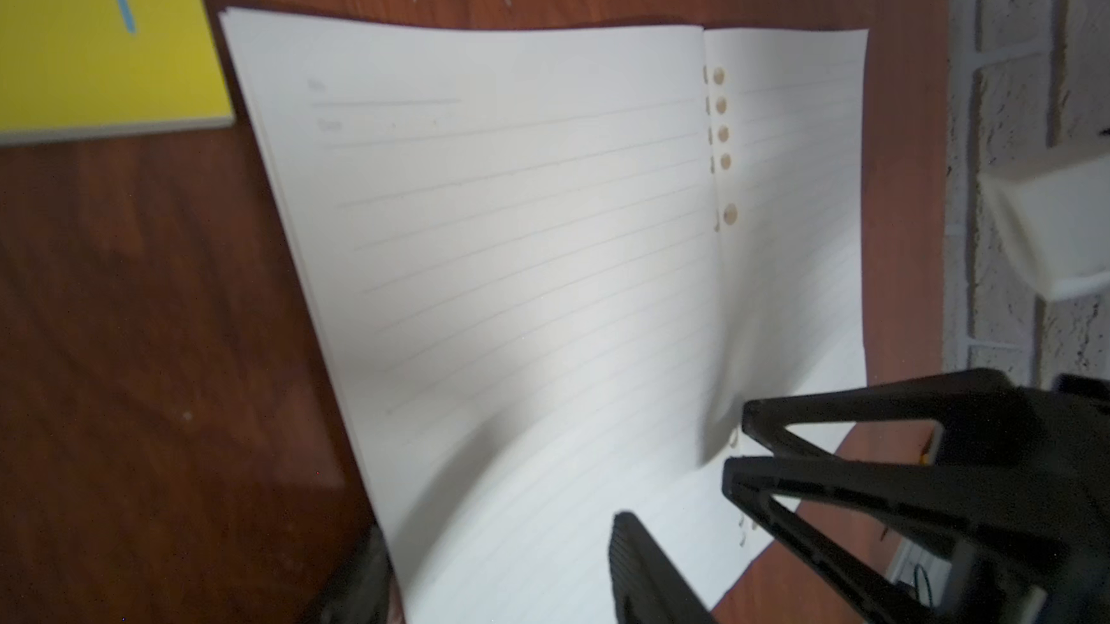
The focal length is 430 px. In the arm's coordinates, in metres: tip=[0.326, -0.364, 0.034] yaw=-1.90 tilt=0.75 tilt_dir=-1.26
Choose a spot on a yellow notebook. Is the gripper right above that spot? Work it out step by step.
Yellow notebook: pixel (60, 43)
Going straight down, the gripper lands at: (471, 488)
Error right in the image ≈ -0.069 m
Error up in the image ≈ 0.085 m
Image right, in the arm's axes = (cos(yaw), sin(yaw)) = (cos(-1.90), sin(-1.90)) = (-0.323, -0.946)
Image up, in the arm's axes = (-sin(yaw), cos(yaw)) = (0.946, -0.323)
Move = error right · image right + error up · image up = -0.069 · (-0.323, -0.946) + 0.085 · (0.946, -0.323) = (0.103, 0.038) m
New position = tip + move = (0.326, -0.364) + (0.103, 0.038) = (0.429, -0.326) m
Length of the move = √(0.103² + 0.038²) = 0.110 m
Lined up (within 0.02 m)? 0.110 ≥ 0.02, so no
